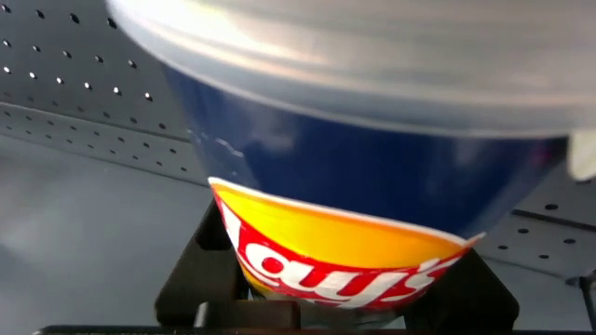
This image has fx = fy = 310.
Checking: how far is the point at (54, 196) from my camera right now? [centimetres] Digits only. 29.1
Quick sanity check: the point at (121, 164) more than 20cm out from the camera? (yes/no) yes
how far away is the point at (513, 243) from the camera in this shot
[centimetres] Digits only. 20.2
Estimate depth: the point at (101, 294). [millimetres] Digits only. 231
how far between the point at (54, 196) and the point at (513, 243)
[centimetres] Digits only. 39.2
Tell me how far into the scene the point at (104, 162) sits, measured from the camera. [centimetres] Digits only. 30.6
